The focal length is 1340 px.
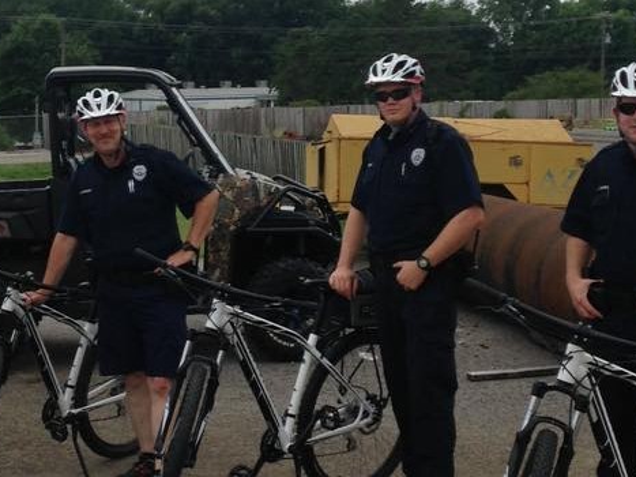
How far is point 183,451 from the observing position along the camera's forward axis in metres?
5.29

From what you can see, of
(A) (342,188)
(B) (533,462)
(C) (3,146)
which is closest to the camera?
(B) (533,462)

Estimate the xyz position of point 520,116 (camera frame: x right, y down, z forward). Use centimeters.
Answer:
(979, -590, 6536)

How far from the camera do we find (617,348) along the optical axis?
5009 millimetres

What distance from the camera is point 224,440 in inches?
289

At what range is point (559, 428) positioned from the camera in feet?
15.4

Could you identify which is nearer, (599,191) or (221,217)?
(599,191)

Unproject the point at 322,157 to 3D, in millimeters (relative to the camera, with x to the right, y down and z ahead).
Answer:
(48, -987, 16327)

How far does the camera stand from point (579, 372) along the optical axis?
482 centimetres

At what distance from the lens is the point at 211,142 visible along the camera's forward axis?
953 cm

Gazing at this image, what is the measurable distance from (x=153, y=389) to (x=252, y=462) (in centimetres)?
120

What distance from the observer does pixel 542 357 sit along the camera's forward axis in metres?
9.68

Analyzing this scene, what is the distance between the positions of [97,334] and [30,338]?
35 centimetres

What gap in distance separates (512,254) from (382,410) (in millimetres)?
4472

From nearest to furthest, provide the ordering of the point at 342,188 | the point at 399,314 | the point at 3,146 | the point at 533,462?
the point at 533,462 → the point at 399,314 → the point at 342,188 → the point at 3,146

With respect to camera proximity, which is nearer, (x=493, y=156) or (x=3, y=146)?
(x=493, y=156)

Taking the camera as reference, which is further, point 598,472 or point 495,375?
point 495,375

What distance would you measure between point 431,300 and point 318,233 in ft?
13.8

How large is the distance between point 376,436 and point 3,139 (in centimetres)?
4684

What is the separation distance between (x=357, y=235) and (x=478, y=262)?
5.75 meters

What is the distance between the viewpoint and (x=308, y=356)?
5824 millimetres

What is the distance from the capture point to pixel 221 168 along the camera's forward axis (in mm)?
9390

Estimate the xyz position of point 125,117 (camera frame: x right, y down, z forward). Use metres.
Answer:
(-0.85, -0.54, 5.91)
